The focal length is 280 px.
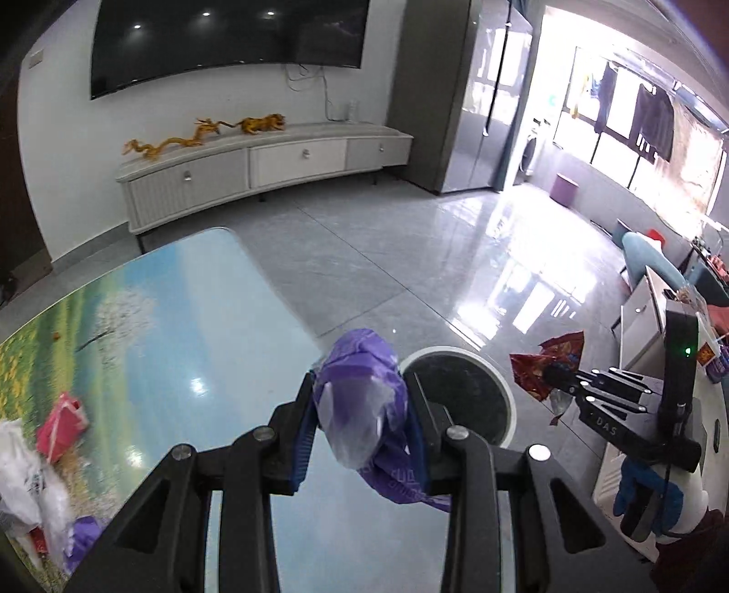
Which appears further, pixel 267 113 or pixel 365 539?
pixel 267 113

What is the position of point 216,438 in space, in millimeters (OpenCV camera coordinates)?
(-111, 100, 178)

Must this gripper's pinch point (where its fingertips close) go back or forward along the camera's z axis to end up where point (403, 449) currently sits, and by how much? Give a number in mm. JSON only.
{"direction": "back", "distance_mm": 44}

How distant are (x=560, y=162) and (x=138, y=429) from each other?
168.74 inches

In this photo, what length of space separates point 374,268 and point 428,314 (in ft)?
0.990

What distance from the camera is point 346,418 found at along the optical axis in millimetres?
80

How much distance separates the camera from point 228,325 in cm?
25.6

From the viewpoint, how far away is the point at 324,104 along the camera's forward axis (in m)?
1.439

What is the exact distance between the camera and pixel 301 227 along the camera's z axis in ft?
4.257

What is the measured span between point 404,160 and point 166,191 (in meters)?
1.577

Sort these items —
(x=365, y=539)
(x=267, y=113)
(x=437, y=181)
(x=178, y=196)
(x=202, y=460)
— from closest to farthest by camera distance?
(x=202, y=460)
(x=365, y=539)
(x=178, y=196)
(x=267, y=113)
(x=437, y=181)

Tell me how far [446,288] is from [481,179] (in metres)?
1.565

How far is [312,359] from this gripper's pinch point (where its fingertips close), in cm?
12.0

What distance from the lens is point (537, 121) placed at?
7.235 ft

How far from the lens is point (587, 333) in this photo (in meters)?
1.057

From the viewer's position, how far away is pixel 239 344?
0.243m

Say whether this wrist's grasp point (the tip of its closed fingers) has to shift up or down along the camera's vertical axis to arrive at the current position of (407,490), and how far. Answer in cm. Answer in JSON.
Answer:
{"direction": "down", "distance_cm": 2.9}

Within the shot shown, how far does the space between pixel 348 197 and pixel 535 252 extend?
1249 millimetres

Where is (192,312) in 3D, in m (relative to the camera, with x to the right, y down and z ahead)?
(-0.178, 0.005, 0.259)

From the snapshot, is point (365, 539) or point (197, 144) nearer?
point (365, 539)

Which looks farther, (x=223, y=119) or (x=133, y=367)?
(x=223, y=119)

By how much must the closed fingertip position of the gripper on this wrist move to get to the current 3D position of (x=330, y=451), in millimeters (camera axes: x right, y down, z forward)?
(-22, 72, 56)

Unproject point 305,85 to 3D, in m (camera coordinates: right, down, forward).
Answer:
(-0.334, -1.330, 1.261)

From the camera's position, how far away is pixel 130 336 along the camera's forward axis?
8.76 inches

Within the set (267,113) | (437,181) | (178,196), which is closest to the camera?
(178,196)

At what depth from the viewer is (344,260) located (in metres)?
1.141

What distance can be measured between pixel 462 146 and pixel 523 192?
150.7 cm
